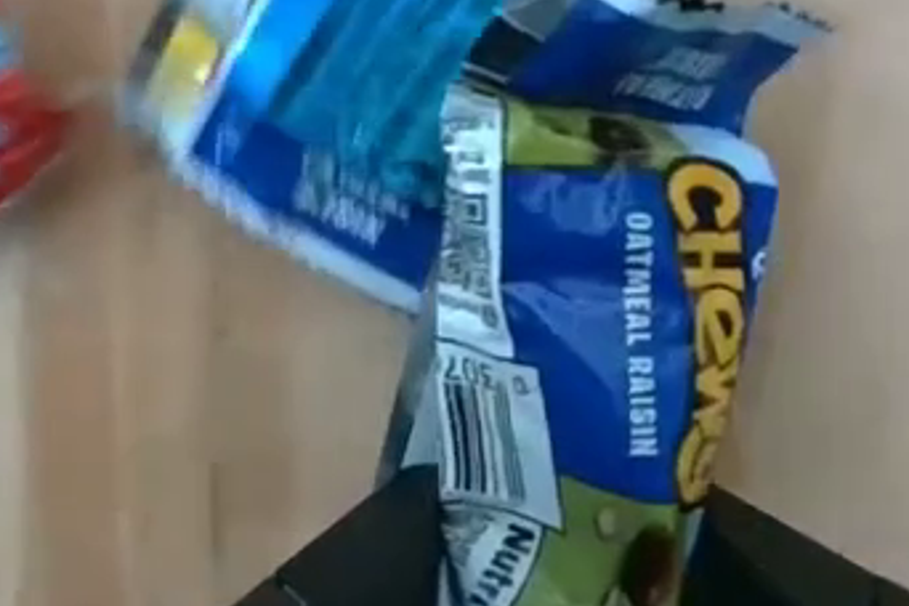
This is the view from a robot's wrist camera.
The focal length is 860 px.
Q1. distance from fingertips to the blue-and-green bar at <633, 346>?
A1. 4.0 centimeters

